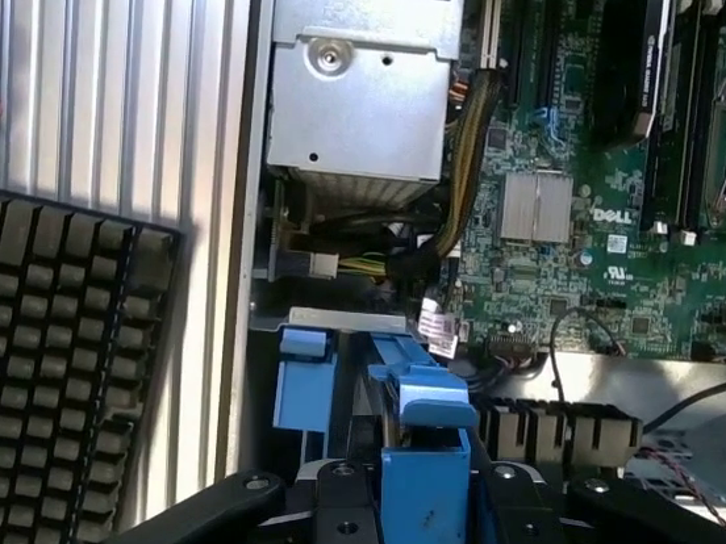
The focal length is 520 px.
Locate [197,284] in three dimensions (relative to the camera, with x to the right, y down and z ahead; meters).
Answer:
(-0.112, 0.008, 0.354)

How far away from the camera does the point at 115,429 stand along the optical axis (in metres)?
0.33

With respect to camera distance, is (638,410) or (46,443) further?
(638,410)

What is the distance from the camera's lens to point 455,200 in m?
0.26

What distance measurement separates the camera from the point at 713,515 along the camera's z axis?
24.1 centimetres

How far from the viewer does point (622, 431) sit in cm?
26.8

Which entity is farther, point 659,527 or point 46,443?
point 46,443

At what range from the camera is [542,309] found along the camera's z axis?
342mm

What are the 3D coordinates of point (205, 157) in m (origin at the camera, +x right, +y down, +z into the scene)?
(-0.106, -0.078, 0.352)

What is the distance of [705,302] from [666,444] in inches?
4.05

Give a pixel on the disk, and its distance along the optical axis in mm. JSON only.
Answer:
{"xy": [422, 471], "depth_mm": 116}

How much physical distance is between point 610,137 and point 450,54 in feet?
0.51

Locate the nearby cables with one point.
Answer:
(460, 163)

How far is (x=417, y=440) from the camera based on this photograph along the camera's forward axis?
12.4cm

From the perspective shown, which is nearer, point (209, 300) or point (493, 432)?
point (493, 432)

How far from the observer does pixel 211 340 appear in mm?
355

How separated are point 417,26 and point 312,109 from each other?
0.156 ft

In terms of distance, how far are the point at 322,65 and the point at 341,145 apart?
0.095ft

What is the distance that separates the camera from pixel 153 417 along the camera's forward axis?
0.35 m
